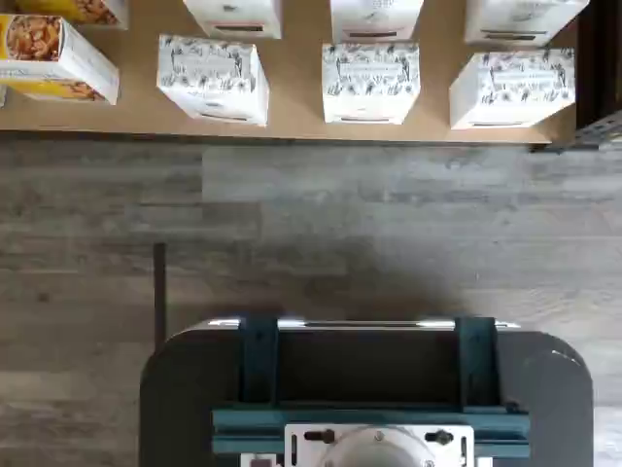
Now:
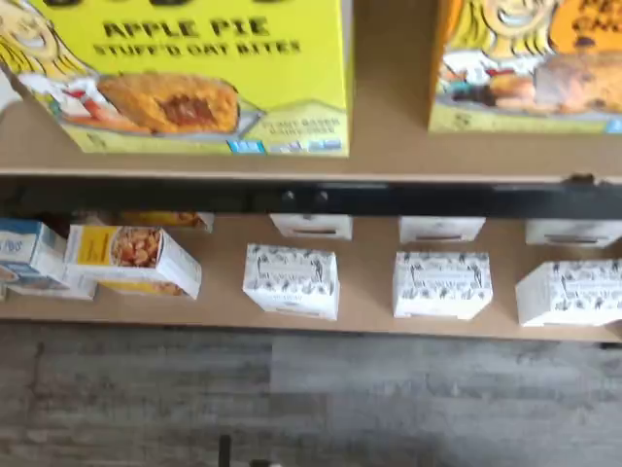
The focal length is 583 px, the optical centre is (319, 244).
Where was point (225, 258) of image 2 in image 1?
[144, 59]
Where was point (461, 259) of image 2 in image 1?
[389, 50]
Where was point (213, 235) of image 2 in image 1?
[129, 35]
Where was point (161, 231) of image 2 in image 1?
[61, 20]
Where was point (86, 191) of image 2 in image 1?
out of view
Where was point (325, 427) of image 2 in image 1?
[258, 234]
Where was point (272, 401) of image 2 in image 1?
[205, 210]
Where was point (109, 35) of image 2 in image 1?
out of view
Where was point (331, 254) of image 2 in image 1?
[252, 46]
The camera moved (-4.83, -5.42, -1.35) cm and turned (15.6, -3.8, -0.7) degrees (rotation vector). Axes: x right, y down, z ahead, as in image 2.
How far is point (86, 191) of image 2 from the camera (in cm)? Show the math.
In image 1: out of view, so can't triangulate
Depth by eye ≈ 36.7 cm
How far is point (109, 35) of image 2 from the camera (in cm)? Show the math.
In image 1: out of view, so can't triangulate
Depth by eye ≈ 23.7 cm
